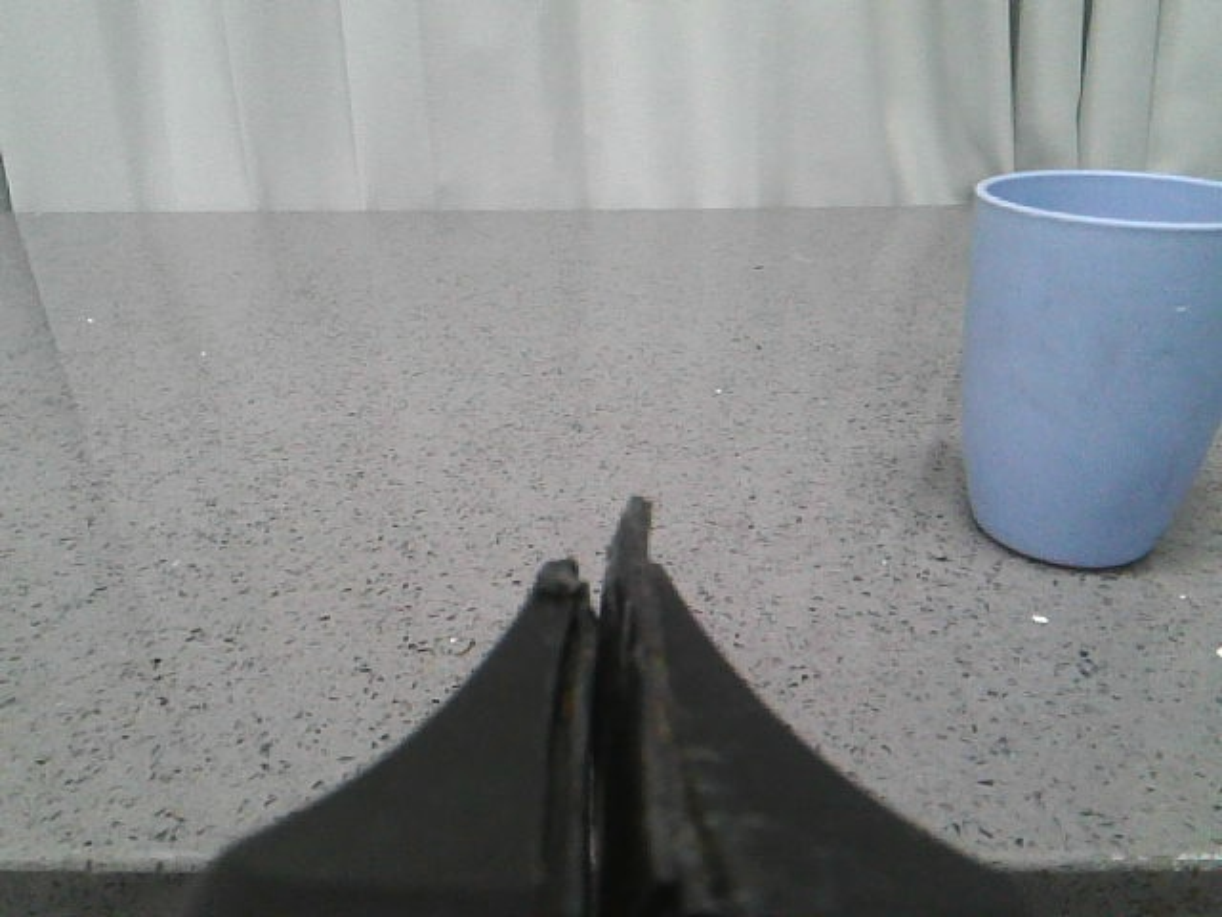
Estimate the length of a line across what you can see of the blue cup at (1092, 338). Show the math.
Actual span ≈ 12.1 cm
Edge pixels: (1092, 172), (1092, 566)
Span in the image = 566 - 172 = 394 px
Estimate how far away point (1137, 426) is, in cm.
25.4
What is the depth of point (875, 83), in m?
0.729
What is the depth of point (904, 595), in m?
0.269
